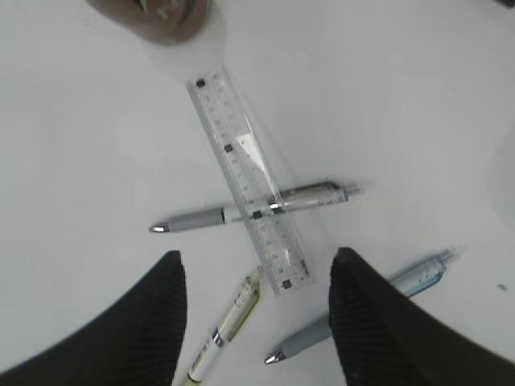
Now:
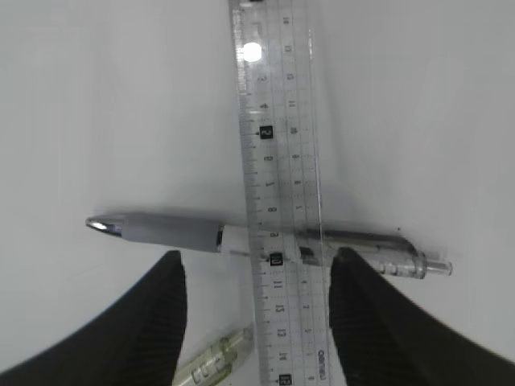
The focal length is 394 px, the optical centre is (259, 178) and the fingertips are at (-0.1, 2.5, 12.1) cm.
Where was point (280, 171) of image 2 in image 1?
[242, 166]
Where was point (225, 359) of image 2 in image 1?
[252, 287]
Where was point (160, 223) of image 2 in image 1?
[189, 217]
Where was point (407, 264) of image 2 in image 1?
[335, 195]
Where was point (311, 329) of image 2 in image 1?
[291, 248]
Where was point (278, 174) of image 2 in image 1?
[242, 168]
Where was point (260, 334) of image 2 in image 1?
[263, 261]
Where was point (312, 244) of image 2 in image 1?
[275, 199]
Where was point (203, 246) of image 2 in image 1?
[216, 222]
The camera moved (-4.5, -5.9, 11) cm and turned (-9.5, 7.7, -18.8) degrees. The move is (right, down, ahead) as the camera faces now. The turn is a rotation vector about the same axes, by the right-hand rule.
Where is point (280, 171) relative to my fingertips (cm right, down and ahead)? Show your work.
Match in image 1: (242, 166)
Lens distortion: small
Without the rotation = (242, 166) rotated by (9.5, -7.7, 18.8) degrees = (204, 86)
Disparity in y = 86 - 171 = -85 px
Pixels from centre = 86 - 178 = -92 px
Depth = (focal length * move down - pixels from centre * move ahead) / disparity = (394 * (-5.9) - (-92) * 11) / (-85) = (-2324.6 - (-1012)) / (-85) = -1312.6 / (-85) = 15.4 cm
Right of the camera = (x - centre x) * depth / focal length = (280 - 259) * 15.4 / 394 = 0.8 cm
Down from the camera = (y - centre y) * depth / focal length = (171 - 178) * 15.4 / 394 = -0.3 cm
From the fingertips = (right, down, depth) - fingertips = (0.8, -0.3, 15.4) - (-0.1, 2.5, 12.1) = (0.9, -2.8, 3.3) cm
Is that point where the fingertips would close? no
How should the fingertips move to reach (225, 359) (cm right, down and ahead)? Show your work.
Match in image 1: (252, 287)
Lens distortion: small
Without the rotation = (252, 287) rotated by (9.5, -7.7, 18.8) degrees = (176, 205)
Disparity in y = 205 - 359 = -154 px
Pixels from centre = 205 - 178 = 27 px
Depth = (focal length * move down - pixels from centre * move ahead) / disparity = (394 * (-5.9) - 27 * 11) / (-154) = (-2324.6 - 297) / (-154) = -2621.6 / (-154) = 17.0 cm
Right of the camera = (x - centre x) * depth / focal length = (225 - 259) * 17.0 / 394 = -1.5 cm
Down from the camera = (y - centre y) * depth / focal length = (359 - 178) * 17.0 / 394 = 7.8 cm
From the fingertips = (right, down, depth) - fingertips = (-1.5, 7.8, 17.0) - (-0.1, 2.5, 12.1) = (-1.4, 5.3, 4.9) cm
Is that point where the fingertips would close? no
